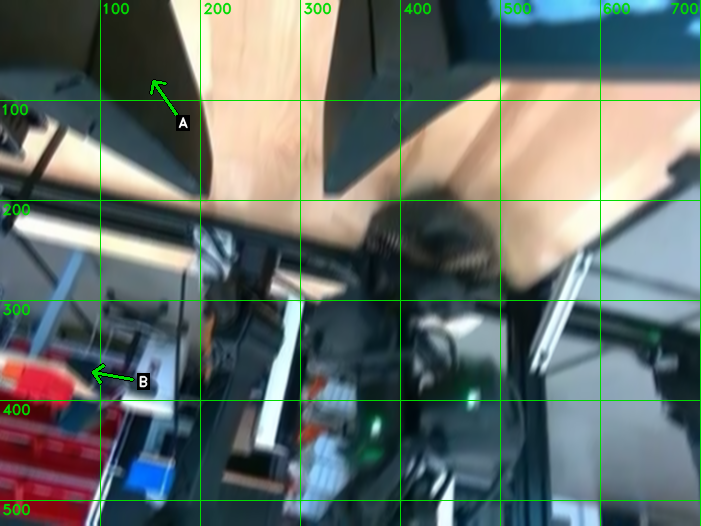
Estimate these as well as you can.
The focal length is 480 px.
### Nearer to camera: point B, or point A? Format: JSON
{"estimate": "point A"}

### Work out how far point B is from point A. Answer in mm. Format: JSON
{"estimate_mm": 3483}

